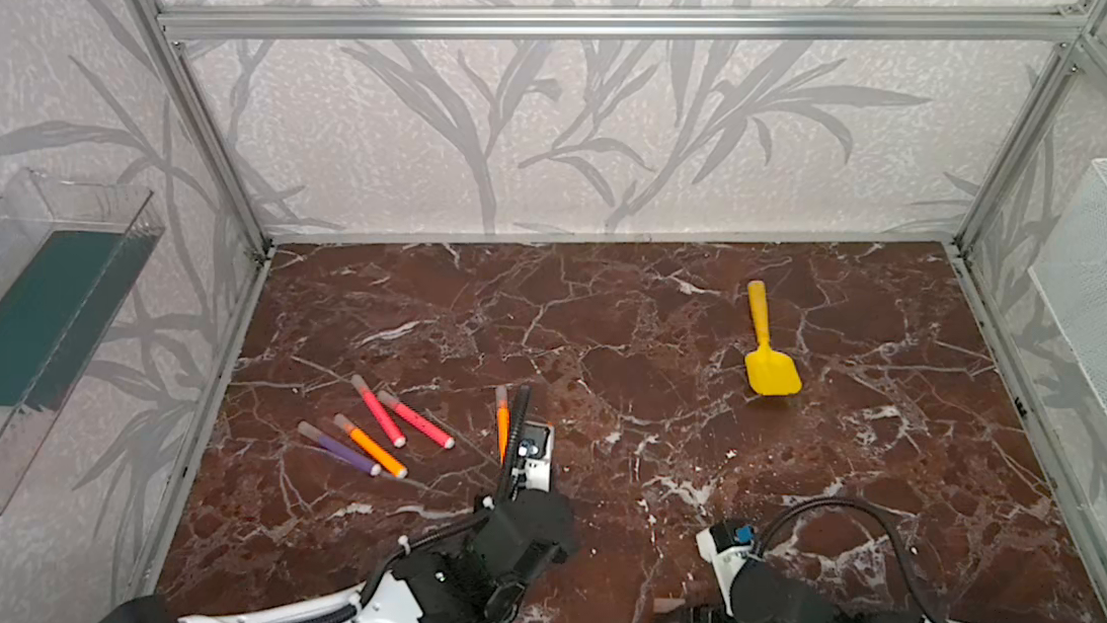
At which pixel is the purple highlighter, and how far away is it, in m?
(309, 432), 1.001 m
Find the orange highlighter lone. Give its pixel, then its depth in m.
(397, 468), 0.965 m
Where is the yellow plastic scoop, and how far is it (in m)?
(771, 372), 1.060 m
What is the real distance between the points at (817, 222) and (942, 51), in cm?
33.4
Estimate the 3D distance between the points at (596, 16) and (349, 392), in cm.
61.2
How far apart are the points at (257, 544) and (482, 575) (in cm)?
42.4
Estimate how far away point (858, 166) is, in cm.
118.7
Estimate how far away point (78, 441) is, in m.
0.85
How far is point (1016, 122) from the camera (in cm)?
110.5
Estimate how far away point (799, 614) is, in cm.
61.9
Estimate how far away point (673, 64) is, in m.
1.04
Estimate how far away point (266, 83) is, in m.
1.05
